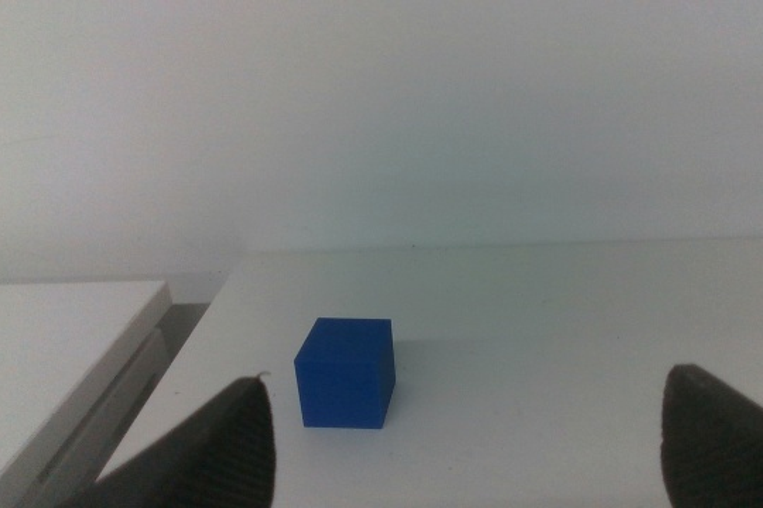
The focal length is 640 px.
Question for the scene: gripper goes 6 inches ahead in its facing direction — is the blue cube still beyond it? True or false? True
